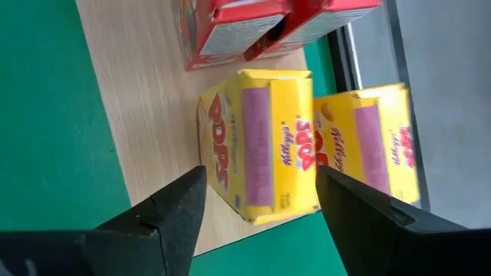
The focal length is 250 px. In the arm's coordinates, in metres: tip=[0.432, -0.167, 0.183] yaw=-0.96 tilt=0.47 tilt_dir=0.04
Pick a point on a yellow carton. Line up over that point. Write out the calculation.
Yellow carton: pixel (255, 115)
Spot straight below the gripper: (261, 176)
Error right in the image ≈ -0.004 m
Error up in the image ≈ 0.029 m
Image right, in the arm's axes = (cos(yaw), sin(yaw)) = (cos(-0.96), sin(-0.96)) = (0.574, -0.819)
Image up, in the arm's axes = (-sin(yaw), cos(yaw)) = (0.819, 0.574)
Move = error right * image right + error up * image up = -0.004 * (0.574, -0.819) + 0.029 * (0.819, 0.574) = (0.021, 0.020) m
New position = tip + move = (0.432, -0.167) + (0.021, 0.020) = (0.453, -0.147) m
Length of the move = sqrt(0.021^2 + 0.020^2) = 0.029 m
Lined up before the move (within 0.02 m)? 0.029 >= 0.02, so no
